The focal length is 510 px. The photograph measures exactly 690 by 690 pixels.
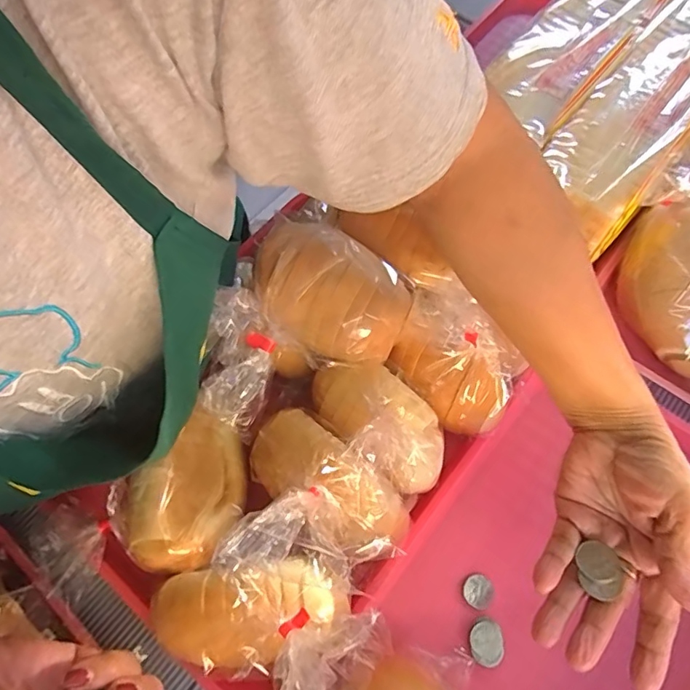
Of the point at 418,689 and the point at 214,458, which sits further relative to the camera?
the point at 214,458

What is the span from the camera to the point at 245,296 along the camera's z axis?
35.2cm

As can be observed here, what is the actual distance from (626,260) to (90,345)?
464 mm

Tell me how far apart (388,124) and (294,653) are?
0.957ft

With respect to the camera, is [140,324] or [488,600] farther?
[488,600]

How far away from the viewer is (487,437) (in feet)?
1.431

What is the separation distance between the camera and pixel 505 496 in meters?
0.433

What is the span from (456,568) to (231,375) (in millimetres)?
237

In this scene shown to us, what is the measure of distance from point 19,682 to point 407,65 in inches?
13.06

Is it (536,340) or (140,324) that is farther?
(536,340)

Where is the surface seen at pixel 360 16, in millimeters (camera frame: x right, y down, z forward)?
(6, -121, 188)

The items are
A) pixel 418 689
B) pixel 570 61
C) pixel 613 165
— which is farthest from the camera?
pixel 570 61

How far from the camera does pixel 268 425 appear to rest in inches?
15.35

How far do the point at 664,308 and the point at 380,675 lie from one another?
0.372 meters

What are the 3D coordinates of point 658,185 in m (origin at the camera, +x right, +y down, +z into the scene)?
(0.269, -0.136, 0.437)

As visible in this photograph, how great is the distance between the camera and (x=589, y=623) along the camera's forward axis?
0.298 metres

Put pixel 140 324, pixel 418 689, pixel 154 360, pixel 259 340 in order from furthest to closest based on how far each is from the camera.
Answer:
pixel 259 340
pixel 418 689
pixel 154 360
pixel 140 324

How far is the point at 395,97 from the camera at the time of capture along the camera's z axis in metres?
0.221

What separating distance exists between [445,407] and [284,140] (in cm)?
25.0

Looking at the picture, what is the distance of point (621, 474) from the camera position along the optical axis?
317mm

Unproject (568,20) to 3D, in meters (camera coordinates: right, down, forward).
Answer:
(0.225, -0.328, 0.514)

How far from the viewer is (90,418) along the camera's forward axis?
0.276 m

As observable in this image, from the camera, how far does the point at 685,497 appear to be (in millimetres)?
290
